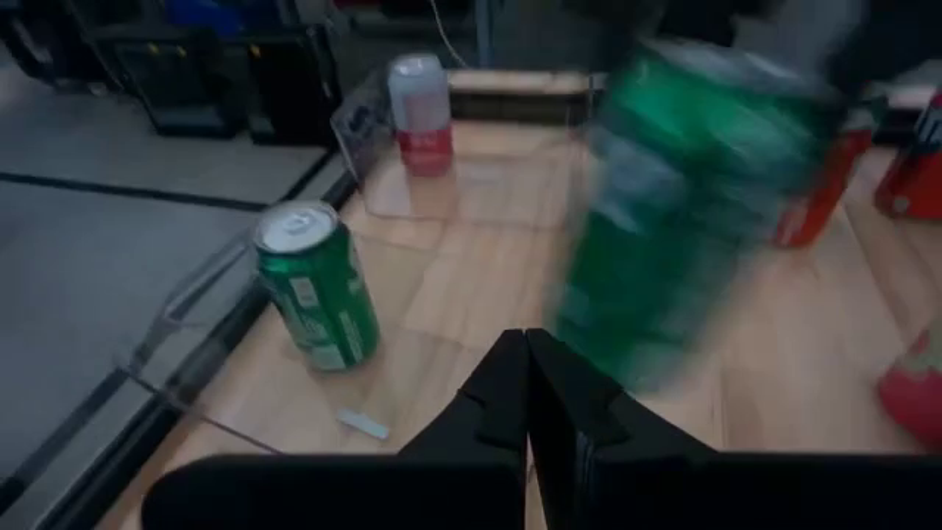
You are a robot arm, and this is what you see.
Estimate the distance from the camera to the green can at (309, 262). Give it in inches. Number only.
11.6
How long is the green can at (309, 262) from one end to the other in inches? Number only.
5.0
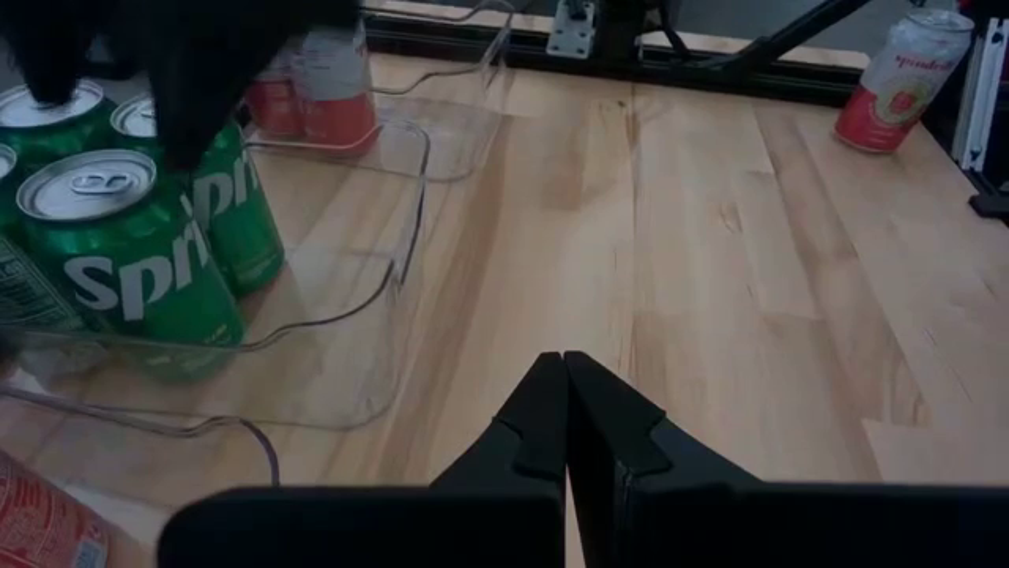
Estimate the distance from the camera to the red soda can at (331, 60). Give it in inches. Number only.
16.1
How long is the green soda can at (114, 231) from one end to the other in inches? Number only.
3.9
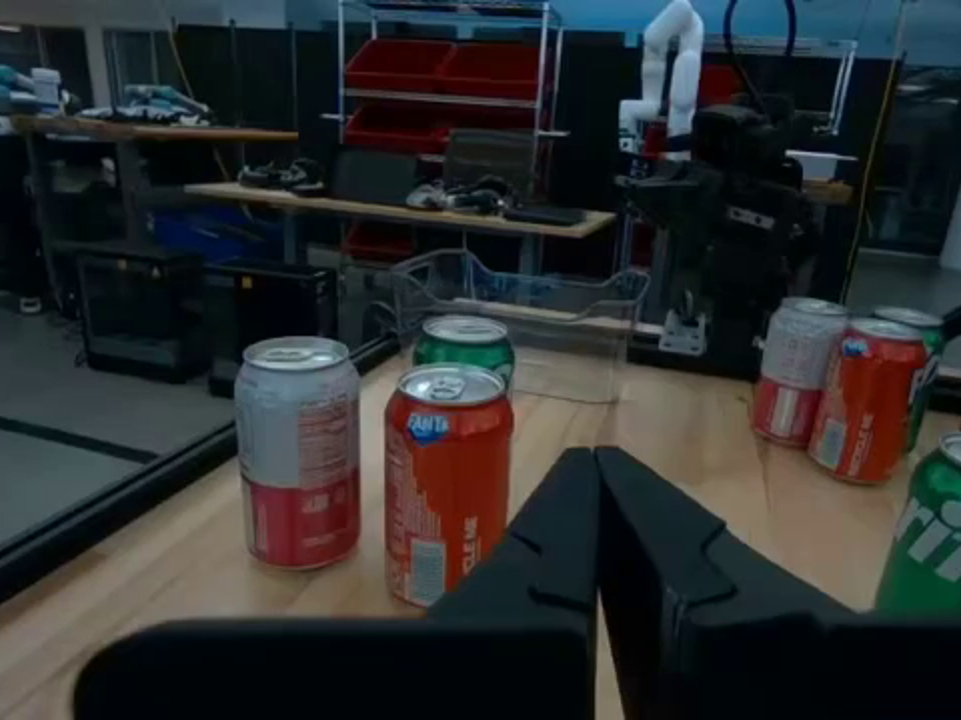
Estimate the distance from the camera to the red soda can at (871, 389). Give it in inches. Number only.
19.1
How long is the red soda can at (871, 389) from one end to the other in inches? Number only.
4.9
